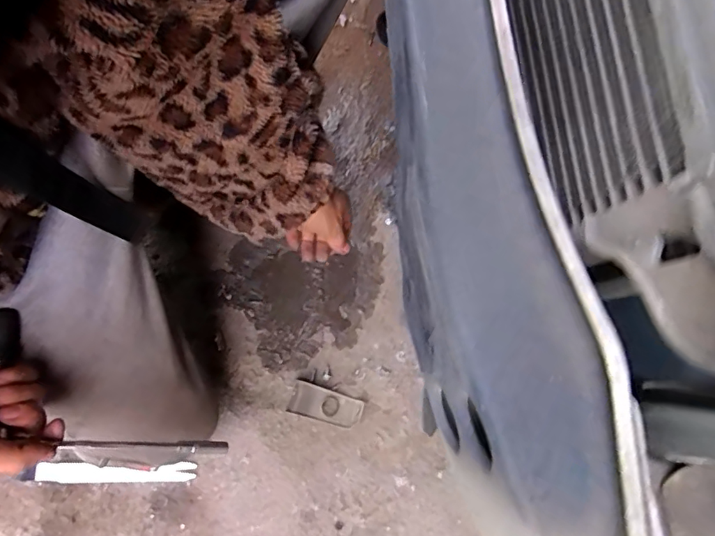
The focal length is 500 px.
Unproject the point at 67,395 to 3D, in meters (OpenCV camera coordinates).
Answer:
(-0.285, 0.125, 0.463)

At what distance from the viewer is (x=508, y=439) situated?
204 mm

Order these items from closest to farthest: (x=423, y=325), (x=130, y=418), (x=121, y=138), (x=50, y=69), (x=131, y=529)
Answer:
(x=423, y=325) → (x=50, y=69) → (x=121, y=138) → (x=130, y=418) → (x=131, y=529)

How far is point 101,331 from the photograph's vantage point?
47.2 centimetres

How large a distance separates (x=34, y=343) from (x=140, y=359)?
0.102m

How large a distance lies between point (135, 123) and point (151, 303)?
22.5 centimetres

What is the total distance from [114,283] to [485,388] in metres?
0.391

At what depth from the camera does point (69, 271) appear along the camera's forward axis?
1.427ft

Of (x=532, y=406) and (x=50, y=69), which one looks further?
(x=50, y=69)

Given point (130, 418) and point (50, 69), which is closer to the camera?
point (50, 69)

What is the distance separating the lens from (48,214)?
416 mm

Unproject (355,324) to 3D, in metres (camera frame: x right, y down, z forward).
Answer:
(-0.005, 0.085, 0.747)

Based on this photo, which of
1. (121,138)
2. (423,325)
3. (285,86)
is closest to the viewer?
(423,325)

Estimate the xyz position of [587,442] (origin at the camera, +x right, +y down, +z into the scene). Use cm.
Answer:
(8.6, 6.6, 20.2)

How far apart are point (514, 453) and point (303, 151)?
12.50 inches

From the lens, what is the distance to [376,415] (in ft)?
2.351

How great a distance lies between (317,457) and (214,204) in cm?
39.6

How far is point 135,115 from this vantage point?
12.41 inches

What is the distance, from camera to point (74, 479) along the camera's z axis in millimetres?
638

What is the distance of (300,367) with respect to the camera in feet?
2.375

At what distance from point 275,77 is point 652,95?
24.6 centimetres

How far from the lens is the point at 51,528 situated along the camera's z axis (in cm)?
62.9
